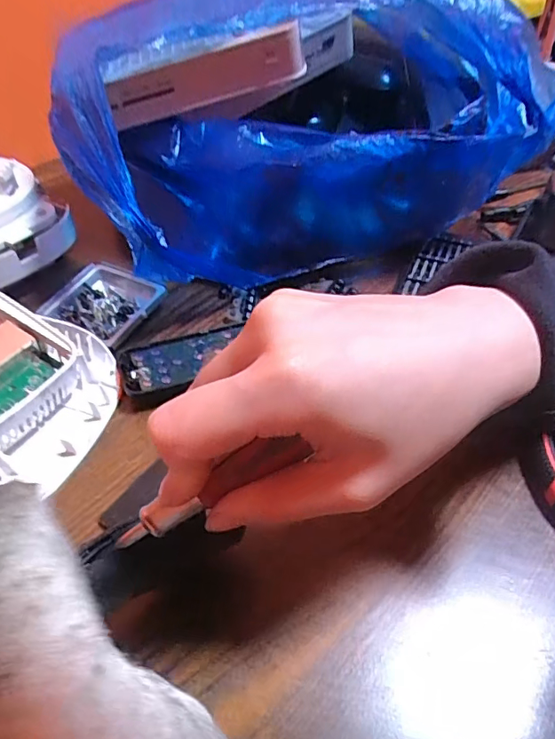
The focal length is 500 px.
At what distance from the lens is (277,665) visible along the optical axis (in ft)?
0.66

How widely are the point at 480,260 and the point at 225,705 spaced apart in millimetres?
204

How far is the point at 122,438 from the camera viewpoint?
29.8 centimetres

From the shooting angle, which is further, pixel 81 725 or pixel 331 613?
pixel 331 613

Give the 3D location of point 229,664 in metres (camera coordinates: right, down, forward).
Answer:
(-0.020, 0.126, 0.203)

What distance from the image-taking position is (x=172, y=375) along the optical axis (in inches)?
12.50

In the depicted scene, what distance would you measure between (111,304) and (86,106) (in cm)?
12.3

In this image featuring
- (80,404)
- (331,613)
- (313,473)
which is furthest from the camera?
(80,404)

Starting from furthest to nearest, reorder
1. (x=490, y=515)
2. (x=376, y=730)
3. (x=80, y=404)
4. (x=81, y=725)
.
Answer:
(x=80, y=404) → (x=490, y=515) → (x=376, y=730) → (x=81, y=725)

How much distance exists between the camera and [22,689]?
117 mm

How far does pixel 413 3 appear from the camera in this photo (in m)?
0.40

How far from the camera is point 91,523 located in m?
0.25

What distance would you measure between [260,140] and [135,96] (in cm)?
8.9

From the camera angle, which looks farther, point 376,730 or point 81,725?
point 376,730

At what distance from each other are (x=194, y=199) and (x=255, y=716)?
0.35 m

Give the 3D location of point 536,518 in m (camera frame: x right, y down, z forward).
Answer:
(0.136, 0.078, 0.254)

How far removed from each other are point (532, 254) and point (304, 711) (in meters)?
0.20

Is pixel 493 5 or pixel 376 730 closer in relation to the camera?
pixel 376 730

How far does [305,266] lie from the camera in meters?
0.40

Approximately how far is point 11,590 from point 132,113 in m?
0.35

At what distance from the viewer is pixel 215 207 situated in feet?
1.32

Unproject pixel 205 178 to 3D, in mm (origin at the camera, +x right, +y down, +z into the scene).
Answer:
(-53, -140, 396)

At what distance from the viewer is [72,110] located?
329mm
